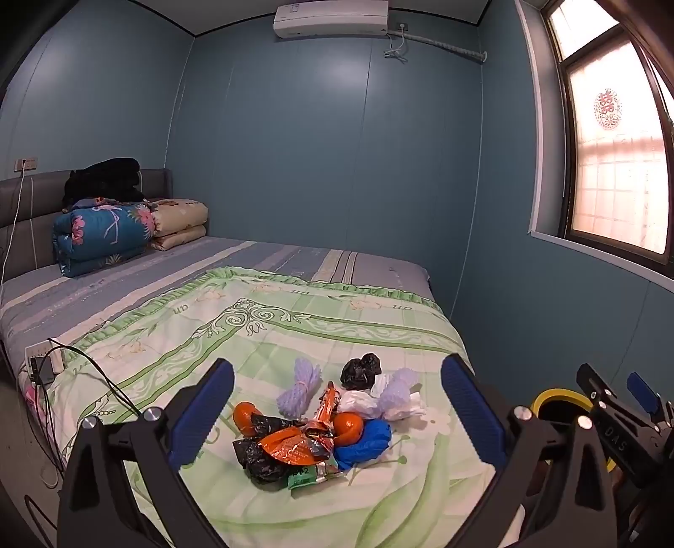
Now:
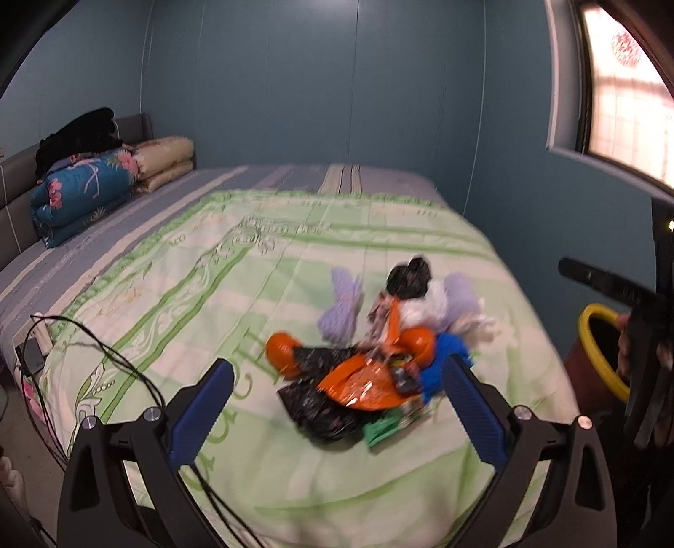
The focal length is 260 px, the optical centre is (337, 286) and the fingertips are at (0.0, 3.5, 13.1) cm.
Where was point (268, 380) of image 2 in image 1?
[231, 435]
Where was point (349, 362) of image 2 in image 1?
[286, 430]
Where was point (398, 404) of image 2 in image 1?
[311, 464]
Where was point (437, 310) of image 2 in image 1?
[369, 401]
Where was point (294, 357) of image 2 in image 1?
[251, 421]
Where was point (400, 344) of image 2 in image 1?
[327, 423]
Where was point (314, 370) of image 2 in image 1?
[264, 433]
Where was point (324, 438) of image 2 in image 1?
[258, 478]
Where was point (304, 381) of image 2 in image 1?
[254, 439]
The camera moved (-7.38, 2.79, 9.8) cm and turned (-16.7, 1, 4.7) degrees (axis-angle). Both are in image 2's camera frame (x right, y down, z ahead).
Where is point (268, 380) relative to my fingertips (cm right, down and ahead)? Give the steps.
Same point in image 1: (231, 435)
Lens distortion: too large to triangulate
Depth by eye ≈ 28.4 cm
Right of the camera ≈ -8.1 cm
Down from the camera ≈ 11.1 cm
Offset = (right, down, depth) - fingertips = (-8.1, 11.1, 28.4) - (0.0, 3.5, 13.1) = (-8.1, 7.6, 15.3) cm
Between the fingers? no
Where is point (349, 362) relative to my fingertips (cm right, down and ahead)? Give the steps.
Same point in image 1: (286, 430)
Lens distortion: too large to triangulate
Depth by eye ≈ 24.1 cm
Right of the camera ≈ 1.1 cm
Down from the camera ≈ 7.3 cm
Offset = (right, down, depth) - fingertips = (1.1, 7.3, 24.1) - (0.0, 3.5, 13.1) = (1.1, 3.8, 11.0) cm
Between the fingers? no
